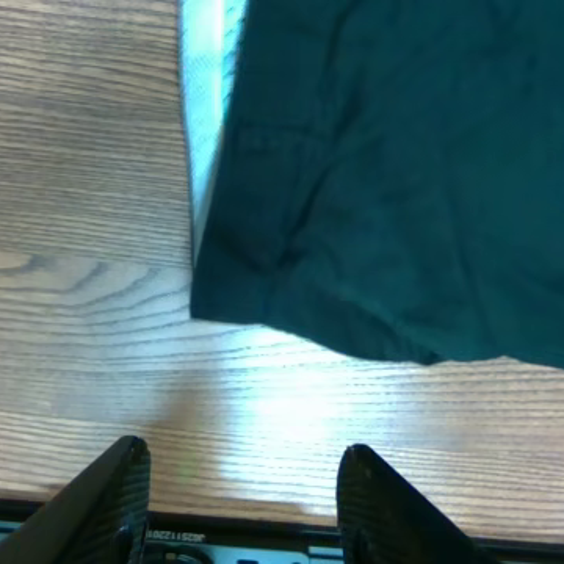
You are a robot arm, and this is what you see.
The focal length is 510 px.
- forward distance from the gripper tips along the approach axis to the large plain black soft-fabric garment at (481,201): 20.1 cm
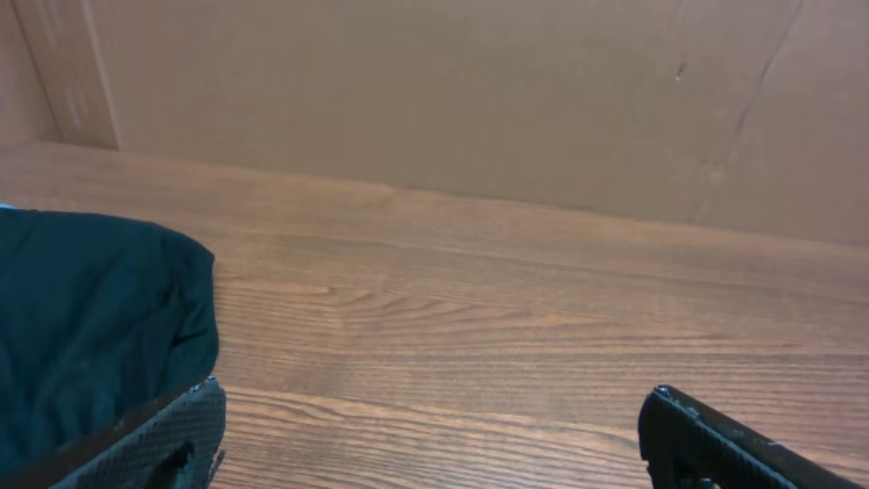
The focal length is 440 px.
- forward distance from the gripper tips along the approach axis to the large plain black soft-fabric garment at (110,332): 16.4 cm
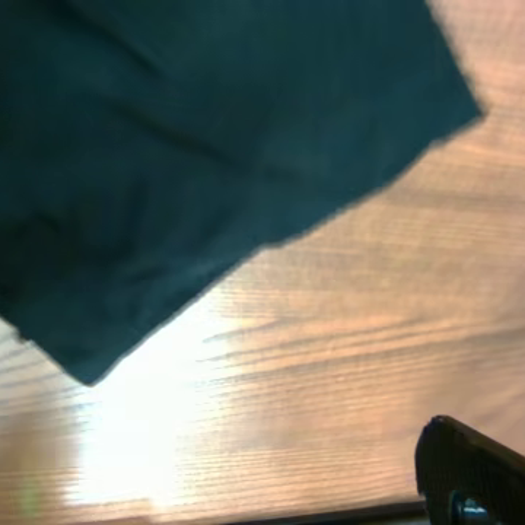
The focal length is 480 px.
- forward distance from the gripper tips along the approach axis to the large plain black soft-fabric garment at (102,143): 16.0 cm
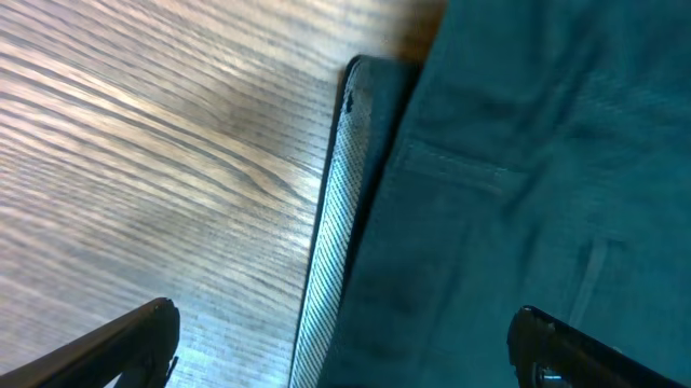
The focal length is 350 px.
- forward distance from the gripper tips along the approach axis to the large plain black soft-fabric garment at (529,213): 8.6 cm
